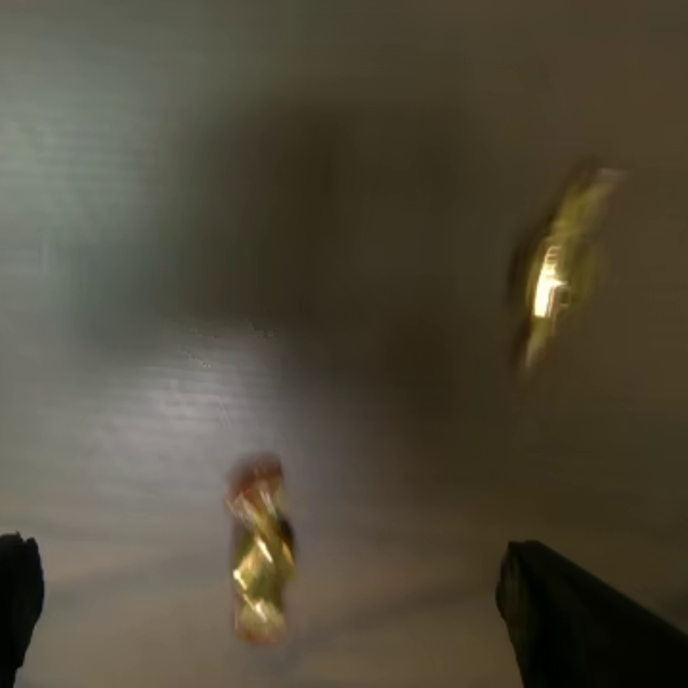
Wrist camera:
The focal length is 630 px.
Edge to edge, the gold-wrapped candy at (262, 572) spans 2.0 cm.
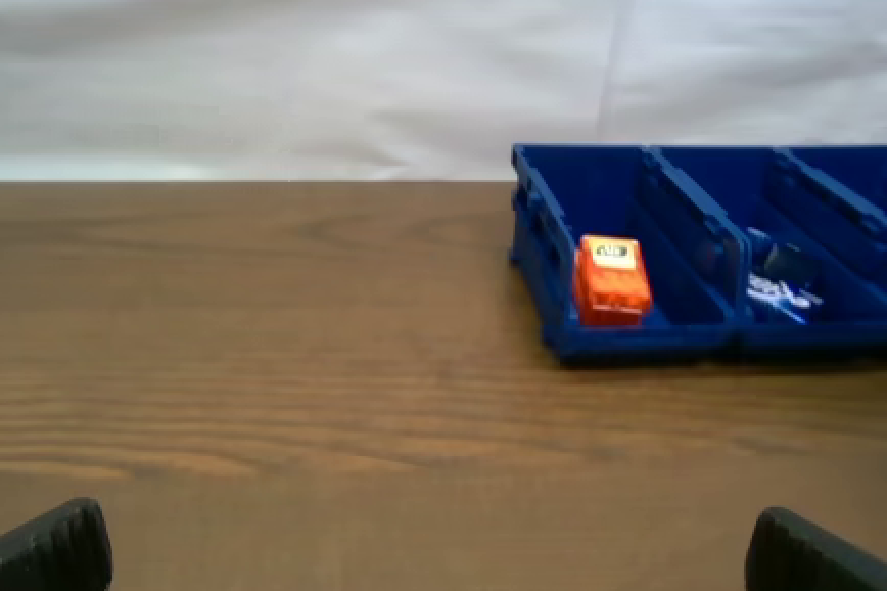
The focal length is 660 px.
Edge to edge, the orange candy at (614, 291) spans 4.1 cm.
